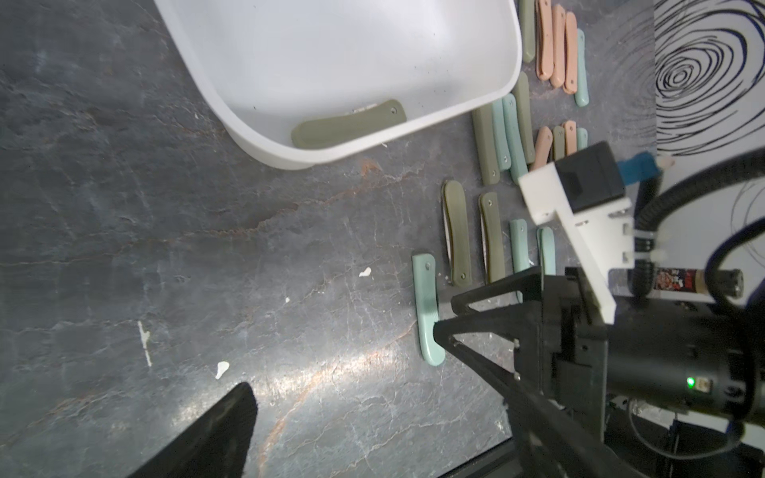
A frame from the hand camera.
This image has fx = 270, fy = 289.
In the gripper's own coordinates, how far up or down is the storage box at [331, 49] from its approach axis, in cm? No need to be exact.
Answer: up 12 centimeters
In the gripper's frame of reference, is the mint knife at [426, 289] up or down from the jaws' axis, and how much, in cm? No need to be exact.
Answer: down 6 centimeters
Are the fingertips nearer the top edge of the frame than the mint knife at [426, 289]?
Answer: nope
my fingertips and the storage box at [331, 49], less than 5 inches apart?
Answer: nope
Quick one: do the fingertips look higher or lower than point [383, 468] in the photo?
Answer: higher
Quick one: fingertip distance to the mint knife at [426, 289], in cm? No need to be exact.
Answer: 16 centimeters
